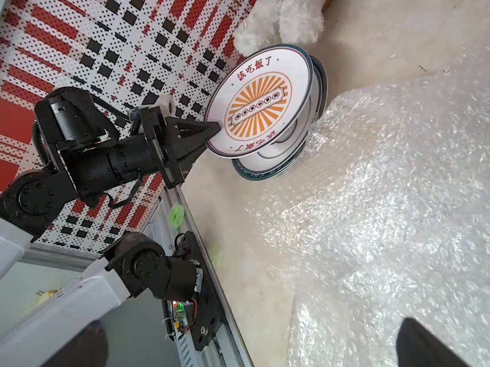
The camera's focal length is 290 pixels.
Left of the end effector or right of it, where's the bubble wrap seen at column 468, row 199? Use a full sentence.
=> To bring the tool in line with the bubble wrap seen at column 468, row 199, nudge it right.
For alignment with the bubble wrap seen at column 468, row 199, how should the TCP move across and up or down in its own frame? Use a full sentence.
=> It's 186 mm right and 38 mm down in the gripper's frame.
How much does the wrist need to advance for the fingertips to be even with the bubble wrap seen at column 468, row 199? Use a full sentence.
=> The axial distance from the jaws to the bubble wrap seen at column 468, row 199 is 149 mm.
